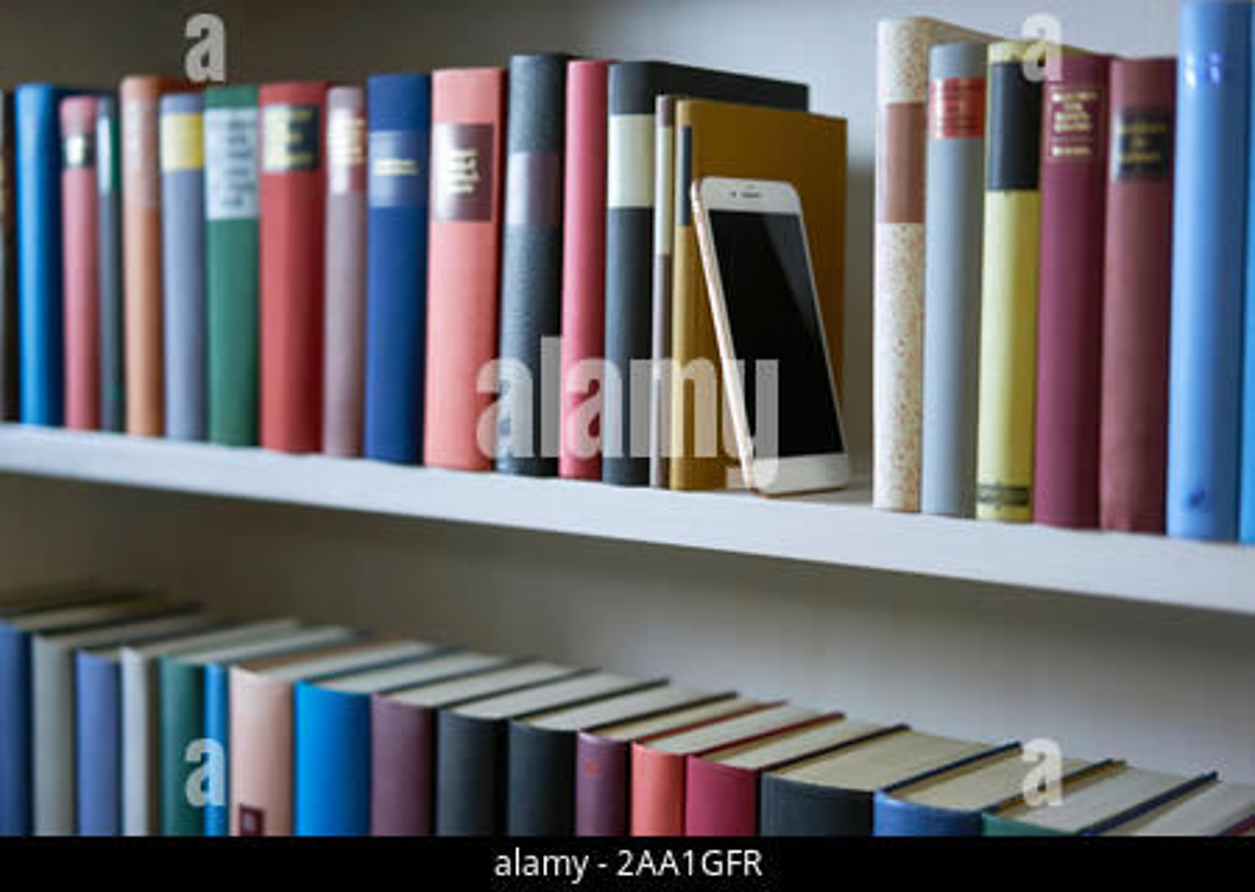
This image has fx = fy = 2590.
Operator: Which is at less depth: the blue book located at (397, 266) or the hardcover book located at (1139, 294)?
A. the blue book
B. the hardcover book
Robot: B. the hardcover book
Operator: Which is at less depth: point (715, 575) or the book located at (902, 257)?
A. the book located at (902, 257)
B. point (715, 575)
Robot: A. the book located at (902, 257)
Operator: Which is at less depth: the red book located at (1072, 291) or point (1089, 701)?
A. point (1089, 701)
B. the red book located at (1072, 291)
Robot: B. the red book located at (1072, 291)
